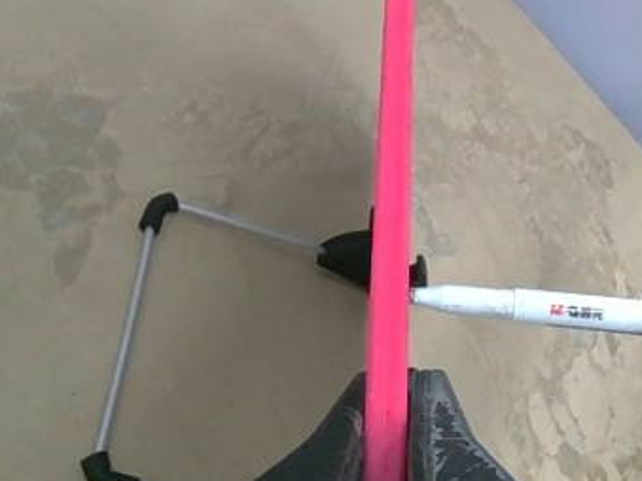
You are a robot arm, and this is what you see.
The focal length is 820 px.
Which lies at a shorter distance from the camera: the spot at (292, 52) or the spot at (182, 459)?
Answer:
spot at (182, 459)
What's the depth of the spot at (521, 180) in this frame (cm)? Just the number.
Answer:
64.8
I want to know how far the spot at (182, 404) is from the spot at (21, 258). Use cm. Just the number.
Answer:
9.8
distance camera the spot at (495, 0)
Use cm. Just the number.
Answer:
78.3
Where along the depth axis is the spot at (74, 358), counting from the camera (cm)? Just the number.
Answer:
38.0
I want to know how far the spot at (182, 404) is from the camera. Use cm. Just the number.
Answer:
39.5
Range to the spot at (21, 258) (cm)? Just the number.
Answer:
39.2
